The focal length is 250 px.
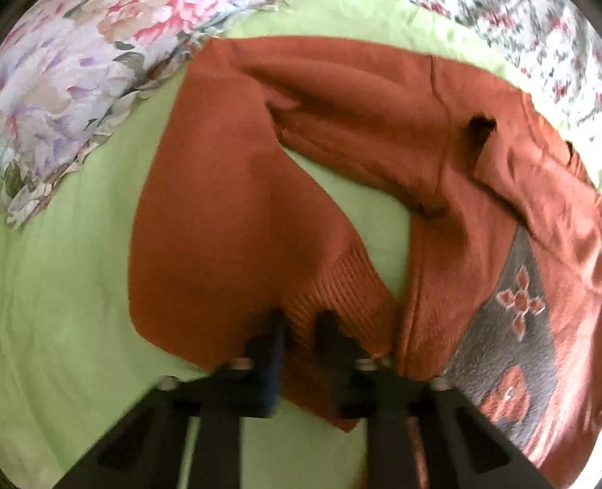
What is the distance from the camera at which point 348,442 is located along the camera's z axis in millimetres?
98

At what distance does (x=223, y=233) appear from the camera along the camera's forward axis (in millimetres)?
114

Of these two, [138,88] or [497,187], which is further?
[138,88]

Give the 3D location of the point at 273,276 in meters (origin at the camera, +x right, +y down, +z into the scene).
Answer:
(-0.013, 0.015, 0.116)

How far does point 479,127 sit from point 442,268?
0.435 feet

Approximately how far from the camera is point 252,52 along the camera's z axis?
5.35 inches

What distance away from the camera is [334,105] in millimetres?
142

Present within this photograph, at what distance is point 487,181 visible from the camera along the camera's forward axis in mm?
134

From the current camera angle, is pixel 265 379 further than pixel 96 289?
No

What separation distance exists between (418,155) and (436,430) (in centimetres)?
14.9

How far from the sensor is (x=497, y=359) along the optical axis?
0.359 feet

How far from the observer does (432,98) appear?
0.159 metres

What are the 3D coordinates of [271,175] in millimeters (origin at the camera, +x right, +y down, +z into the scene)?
(-15, -37, 126)

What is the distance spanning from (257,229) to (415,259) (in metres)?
0.086

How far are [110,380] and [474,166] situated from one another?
0.274m

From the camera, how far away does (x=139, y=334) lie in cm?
10.6

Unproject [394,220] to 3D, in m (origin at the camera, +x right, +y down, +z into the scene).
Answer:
(0.056, -0.015, 0.140)

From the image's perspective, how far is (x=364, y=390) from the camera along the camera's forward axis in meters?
0.067

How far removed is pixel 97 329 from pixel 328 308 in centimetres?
13.6

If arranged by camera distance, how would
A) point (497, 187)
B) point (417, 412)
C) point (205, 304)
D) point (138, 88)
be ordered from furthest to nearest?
point (138, 88) > point (497, 187) > point (205, 304) > point (417, 412)

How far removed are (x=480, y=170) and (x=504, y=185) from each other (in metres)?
0.025

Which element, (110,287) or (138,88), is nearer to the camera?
(110,287)

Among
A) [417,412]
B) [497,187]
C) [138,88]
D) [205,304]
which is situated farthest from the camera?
[138,88]
